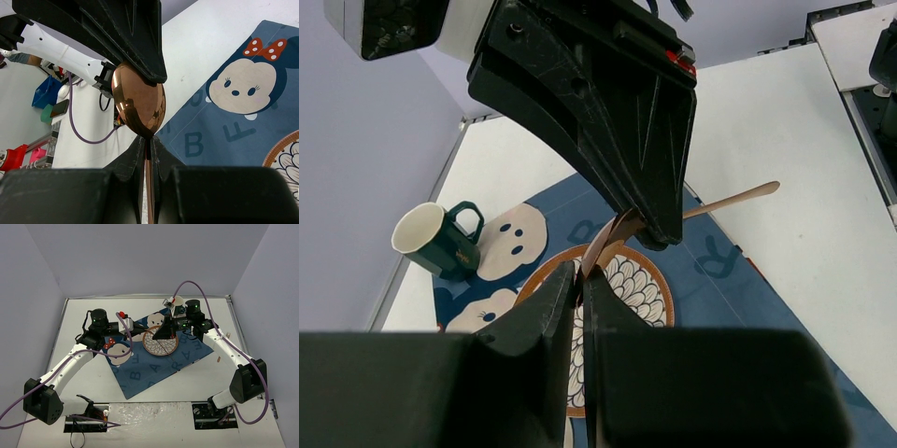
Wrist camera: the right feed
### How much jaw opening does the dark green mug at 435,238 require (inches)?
Around 4.6 in

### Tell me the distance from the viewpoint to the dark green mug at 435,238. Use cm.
Around 47.9 cm

